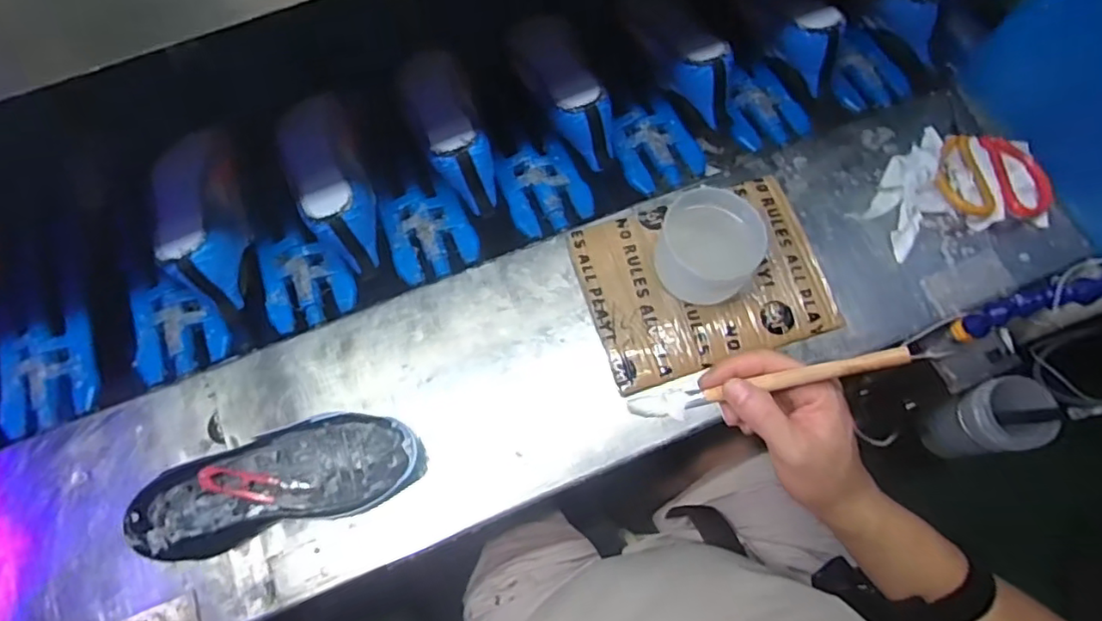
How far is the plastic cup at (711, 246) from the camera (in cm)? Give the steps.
Opposite edges: (710, 186), (710, 305)
Real span across the line of sight ≈ 11.4 cm
Span in pixels = 305 - 186 = 119 px
Focal length ≈ 590 px
Depth = focal length * real span / span in pixels = 590 * 11.4 / 119 = 56.5 cm
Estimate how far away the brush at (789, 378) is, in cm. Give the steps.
Opposite edges: (631, 413), (953, 352)
Real span across the line of sight ≈ 21.9 cm
Span in pixels = sqrt((953 - 631)^2 + (413 - 352)^2) = 328 px
Depth = focal length * real span / span in pixels = 590 * 21.9 / 328 = 39.4 cm
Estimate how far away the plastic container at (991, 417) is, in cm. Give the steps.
Opposite edges: (918, 428), (1061, 412)
Real span across the line of sight ≈ 15.7 cm
Span in pixels = sqrt((1061 - 918)^2 + (428 - 412)^2) = 144 px
Depth = focal length * real span / span in pixels = 590 * 15.7 / 144 = 64.3 cm
